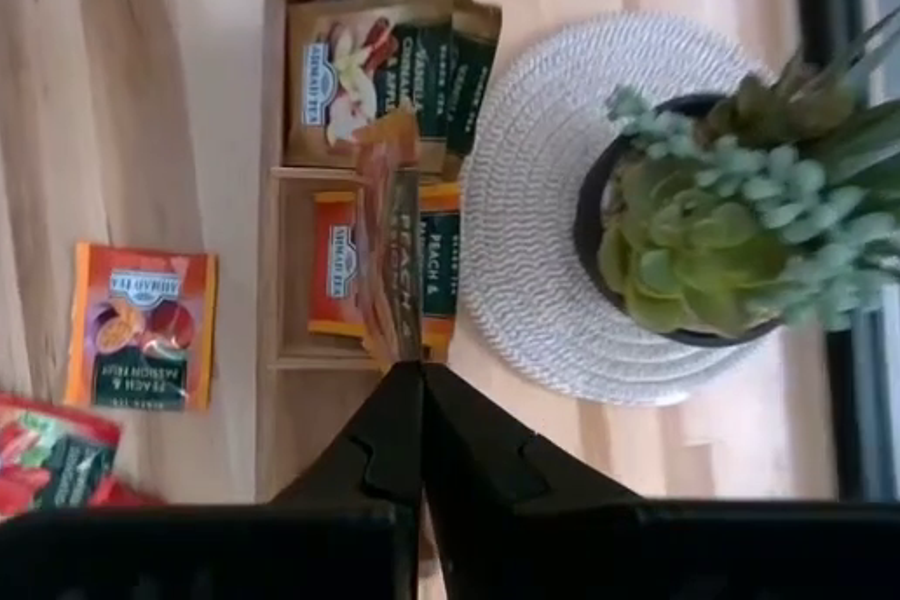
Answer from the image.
Q: What's the minimum gripper opening that fits around the orange peach-and-passion-fruit tea sachet at 143,309?
(A) 6.4 cm (B) 4.4 cm (C) 2.1 cm (D) 3.0 cm
A: (A)
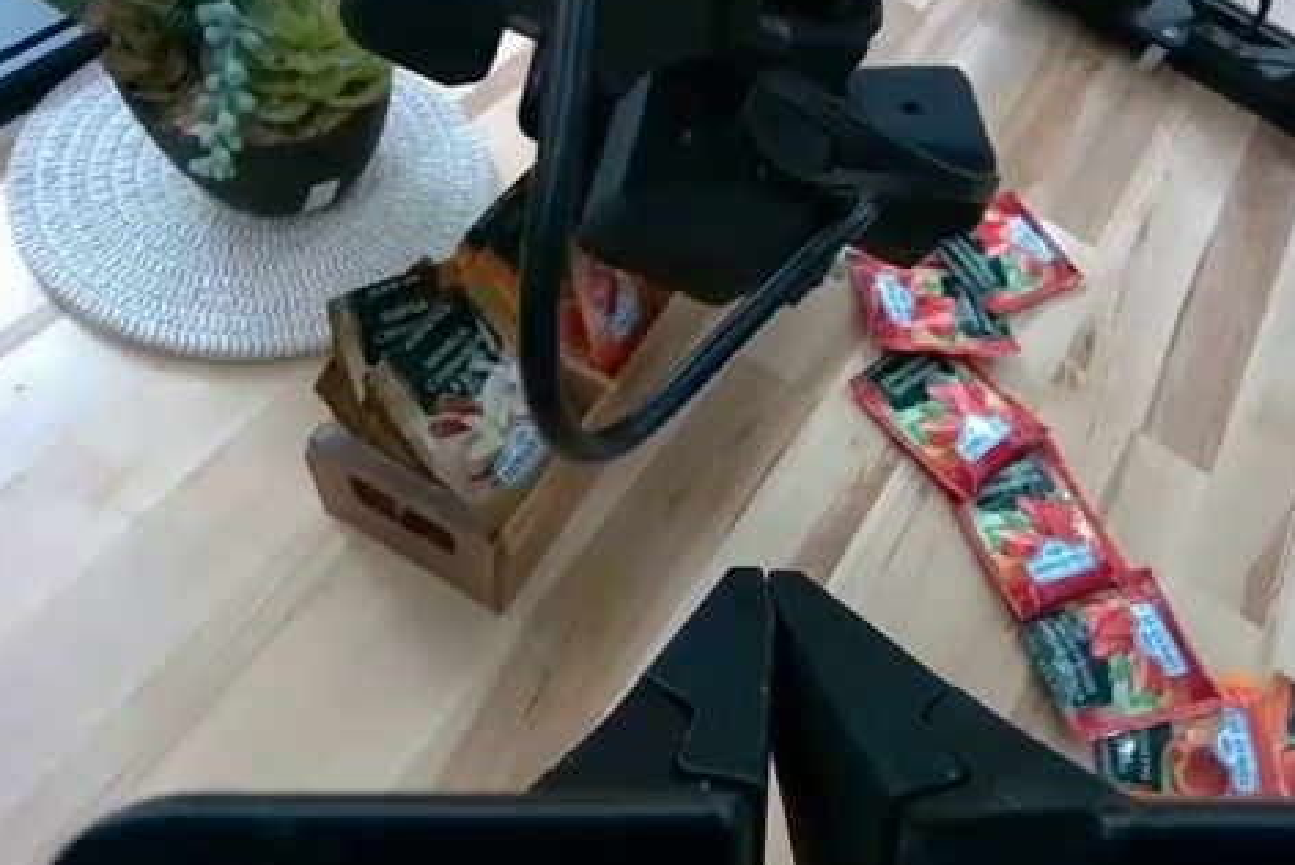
Q: What's the minimum gripper opening that fits around the small strawberry sachet at 961,427?
(A) 7.1 cm (B) 14.8 cm
A: (A)
